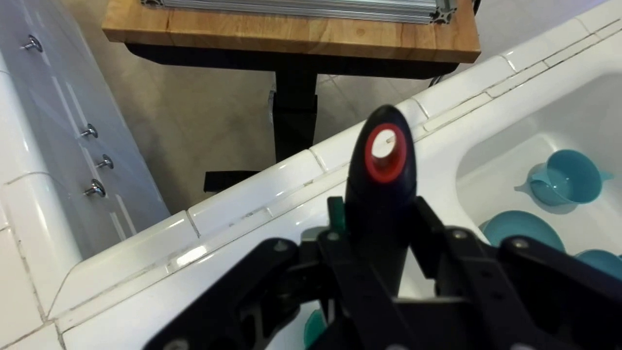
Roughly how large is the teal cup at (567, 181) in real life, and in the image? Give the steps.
True span: about 10.1 cm
Edges: (549, 205), (587, 157)
Span in the image = sqrt((587 - 549)^2 + (205 - 157)^2) = 61 px
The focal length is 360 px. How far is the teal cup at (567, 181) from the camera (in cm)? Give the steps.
Distance = focal length * true span / span in the image = 360 * 10.1 / 61 = 59.6 cm
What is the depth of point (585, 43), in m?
0.526
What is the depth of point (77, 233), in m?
0.389
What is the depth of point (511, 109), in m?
0.475
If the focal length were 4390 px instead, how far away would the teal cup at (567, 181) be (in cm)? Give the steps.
Distance = focal length * true span / span in the image = 4390 * 10.1 / 61 = 726.9 cm
